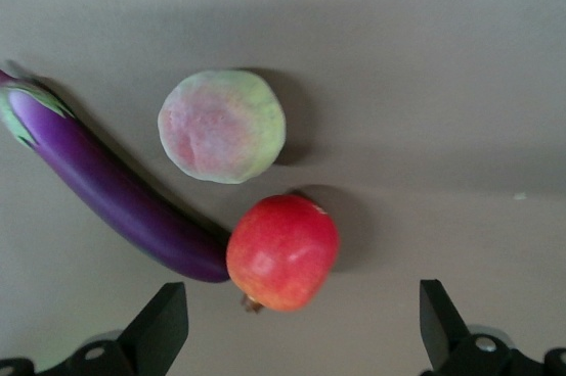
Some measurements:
Query: Does the red fruit at (284, 250) stretch wider than 100 mm?
Result: no
Query: Before the grasp: does the tan-green fruit at (221, 126) fit within a 160 mm grip aperture?
Result: yes
Query: Length of the straight line joining the red fruit at (284, 250) and the purple eggplant at (113, 194)? Measure in mm. Digits only.
Result: 149
Query: Which sits further from the lens, the tan-green fruit at (221, 126) or the purple eggplant at (113, 194)?
Result: purple eggplant
